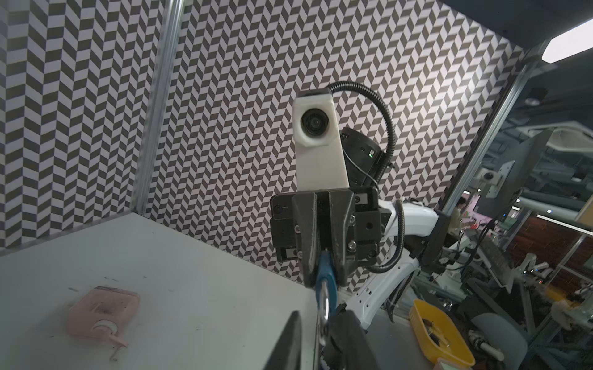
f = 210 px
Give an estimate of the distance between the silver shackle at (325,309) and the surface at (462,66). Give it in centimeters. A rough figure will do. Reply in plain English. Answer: The 3D distance between the silver shackle at (325,309) and the surface at (462,66) comes to 80 cm.
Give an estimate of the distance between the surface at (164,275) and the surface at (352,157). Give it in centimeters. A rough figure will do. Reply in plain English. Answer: The 3D distance between the surface at (164,275) and the surface at (352,157) comes to 58 cm.
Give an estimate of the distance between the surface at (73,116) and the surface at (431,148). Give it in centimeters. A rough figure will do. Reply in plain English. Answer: The 3D distance between the surface at (73,116) and the surface at (431,148) comes to 96 cm.
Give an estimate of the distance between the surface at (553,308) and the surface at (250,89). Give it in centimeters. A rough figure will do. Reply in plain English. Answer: The 3D distance between the surface at (553,308) and the surface at (250,89) comes to 323 cm.
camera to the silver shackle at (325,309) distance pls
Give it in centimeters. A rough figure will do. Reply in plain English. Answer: The silver shackle at (325,309) sits 10 cm from the camera.
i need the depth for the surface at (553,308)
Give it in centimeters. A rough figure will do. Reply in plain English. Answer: Relative to the camera, the surface at (553,308) sits at a depth of 208 cm.
